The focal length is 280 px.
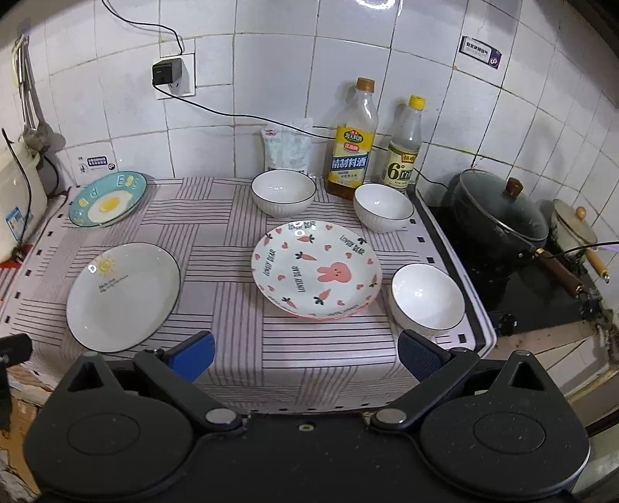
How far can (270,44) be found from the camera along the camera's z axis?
41.3 cm

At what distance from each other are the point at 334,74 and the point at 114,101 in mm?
467

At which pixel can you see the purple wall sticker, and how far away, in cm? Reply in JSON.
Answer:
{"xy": [481, 52], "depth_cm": 40.7}

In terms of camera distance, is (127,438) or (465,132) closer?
(127,438)

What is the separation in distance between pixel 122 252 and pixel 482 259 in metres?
0.72

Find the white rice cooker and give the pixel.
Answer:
(16, 201)

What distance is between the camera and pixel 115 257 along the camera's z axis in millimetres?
435

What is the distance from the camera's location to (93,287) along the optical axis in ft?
1.33

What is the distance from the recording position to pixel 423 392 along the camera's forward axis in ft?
0.21

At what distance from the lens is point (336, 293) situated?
0.46 m

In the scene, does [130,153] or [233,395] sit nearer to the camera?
[233,395]

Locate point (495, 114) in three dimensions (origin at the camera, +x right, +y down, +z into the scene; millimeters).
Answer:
(472, -384, 526)

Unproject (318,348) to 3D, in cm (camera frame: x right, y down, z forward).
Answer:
(1.9, 11.5, 40.5)

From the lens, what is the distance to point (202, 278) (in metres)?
0.45

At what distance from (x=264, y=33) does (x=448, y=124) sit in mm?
454

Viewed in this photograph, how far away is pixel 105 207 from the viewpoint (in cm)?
53.3

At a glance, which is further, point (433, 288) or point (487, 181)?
point (487, 181)

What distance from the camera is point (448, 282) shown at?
0.42 metres

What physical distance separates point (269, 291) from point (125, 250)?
0.28 m
